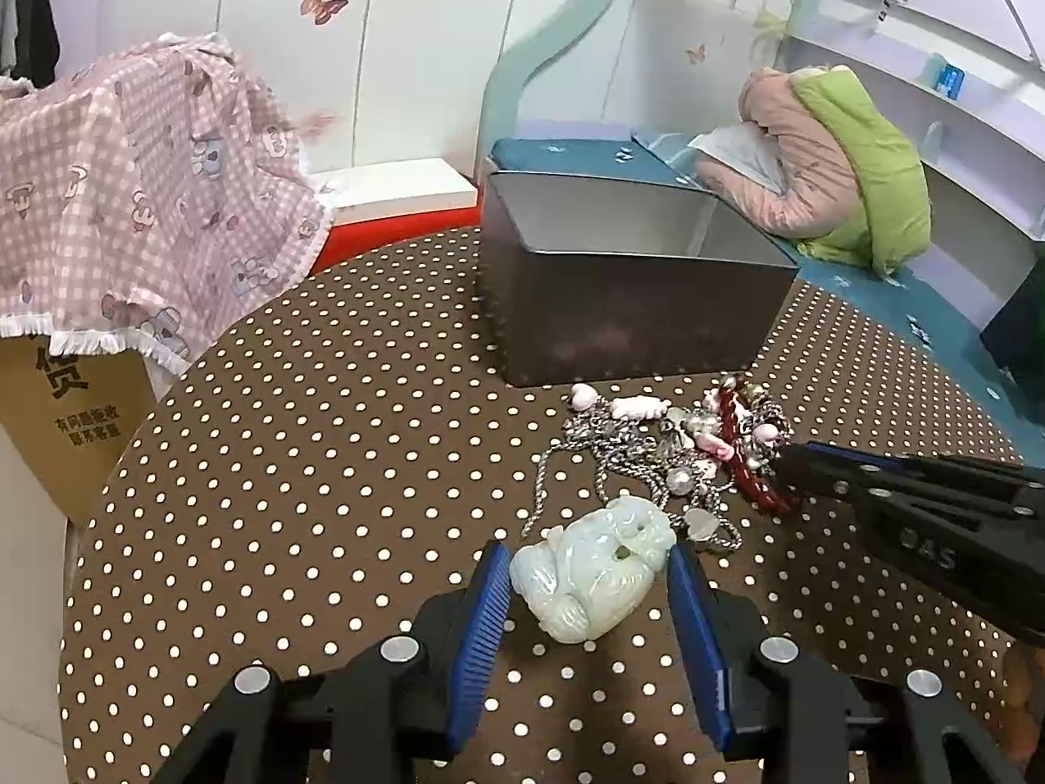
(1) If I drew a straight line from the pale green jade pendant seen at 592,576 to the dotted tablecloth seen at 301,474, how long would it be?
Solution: Straight line: 4.8 inches.
